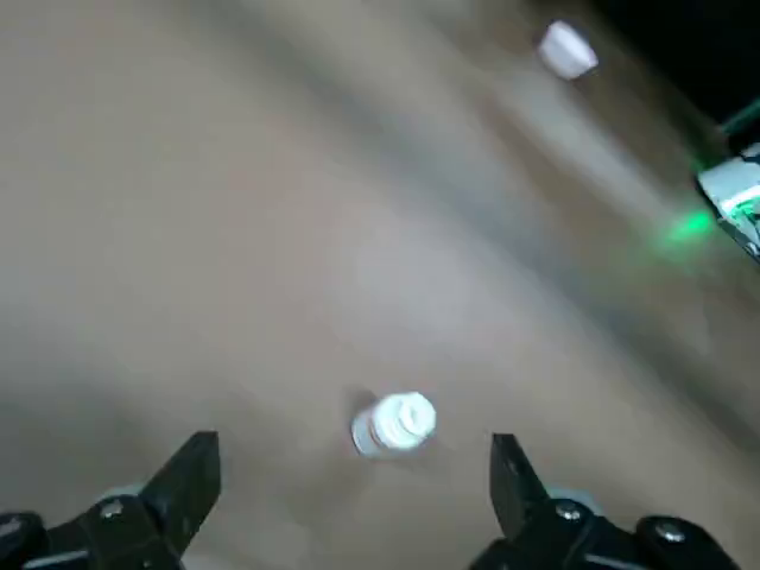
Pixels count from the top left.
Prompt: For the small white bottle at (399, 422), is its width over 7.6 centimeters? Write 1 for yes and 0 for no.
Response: 0

